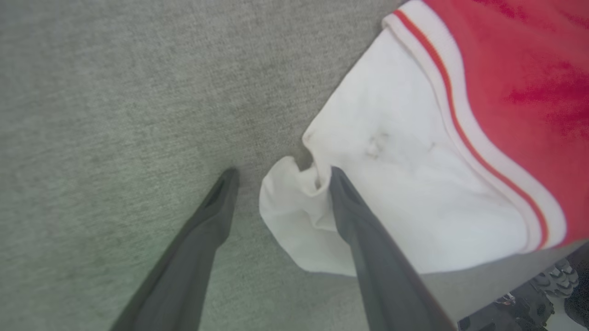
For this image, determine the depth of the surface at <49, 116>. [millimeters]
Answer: 83mm
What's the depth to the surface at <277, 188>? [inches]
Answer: 3.9in
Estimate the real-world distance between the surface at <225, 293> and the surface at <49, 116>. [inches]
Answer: 4.1in
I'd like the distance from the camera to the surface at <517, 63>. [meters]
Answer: 0.109m
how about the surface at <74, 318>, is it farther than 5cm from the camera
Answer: Yes
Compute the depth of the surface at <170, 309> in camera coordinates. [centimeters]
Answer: 5.3cm
